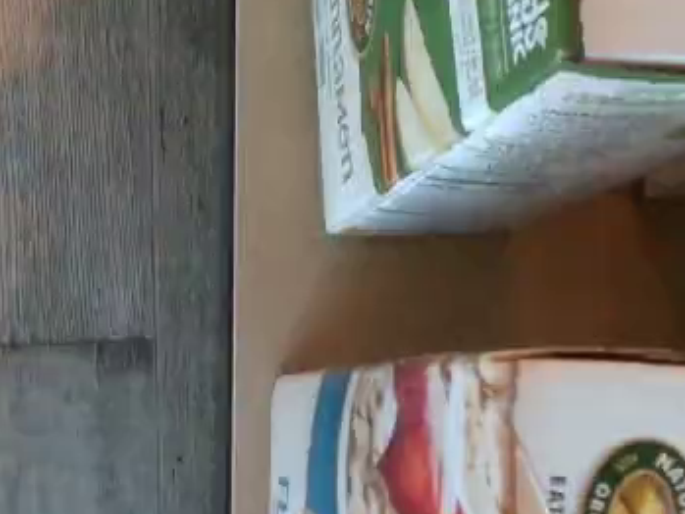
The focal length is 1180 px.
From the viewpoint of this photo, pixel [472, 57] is 236 mm away.
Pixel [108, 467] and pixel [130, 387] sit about 31 mm from each other.
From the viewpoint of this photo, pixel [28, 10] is 465 mm away.
